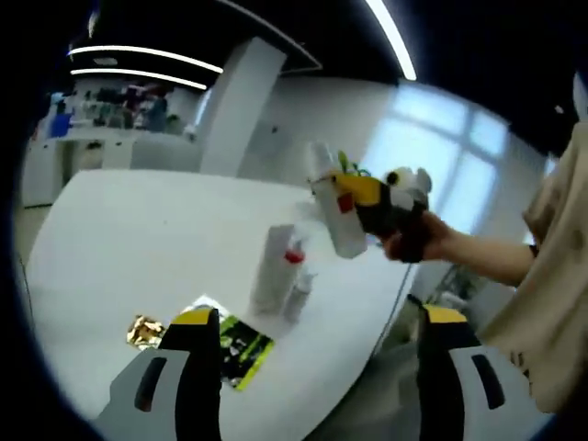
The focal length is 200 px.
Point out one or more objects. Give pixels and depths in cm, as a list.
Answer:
- small red-capped bottle (299, 293): 32.9 cm
- white tube (274, 268): 31.4 cm
- green packet (241, 347): 25.3 cm

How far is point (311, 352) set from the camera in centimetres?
30.1

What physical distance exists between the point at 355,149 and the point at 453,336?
2549 mm

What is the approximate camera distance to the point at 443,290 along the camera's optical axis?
5.352 feet

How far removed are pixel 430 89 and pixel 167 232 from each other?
2891 millimetres

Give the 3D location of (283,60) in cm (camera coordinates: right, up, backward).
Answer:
(-44.5, 253.2, -214.7)

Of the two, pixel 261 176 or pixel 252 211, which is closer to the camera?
pixel 252 211

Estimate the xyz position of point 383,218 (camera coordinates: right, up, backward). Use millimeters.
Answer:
(76, 9, -200)

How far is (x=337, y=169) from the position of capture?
0.596 feet

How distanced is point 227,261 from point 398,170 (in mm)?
419

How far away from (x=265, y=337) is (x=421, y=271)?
225.9 centimetres

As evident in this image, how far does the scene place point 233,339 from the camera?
0.261 m

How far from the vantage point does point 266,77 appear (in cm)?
219.3

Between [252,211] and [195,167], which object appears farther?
[195,167]

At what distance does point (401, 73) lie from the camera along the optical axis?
1845mm

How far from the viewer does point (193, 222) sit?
521mm

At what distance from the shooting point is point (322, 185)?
0.185 metres

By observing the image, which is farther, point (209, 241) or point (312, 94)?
point (312, 94)
